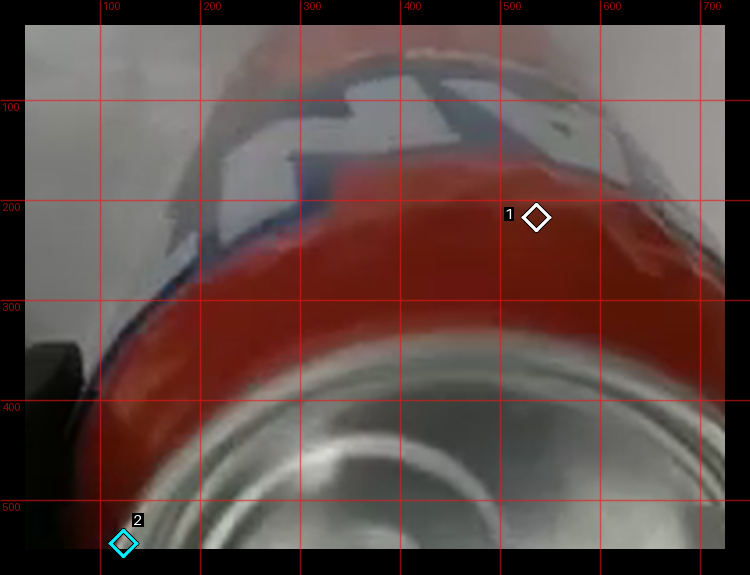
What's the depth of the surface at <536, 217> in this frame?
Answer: The camera is 8.1 cm from the surface at <536, 217>.
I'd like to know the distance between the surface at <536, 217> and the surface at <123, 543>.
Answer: About 3.6 cm.
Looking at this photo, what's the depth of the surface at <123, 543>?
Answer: I'd say 7.9 cm.
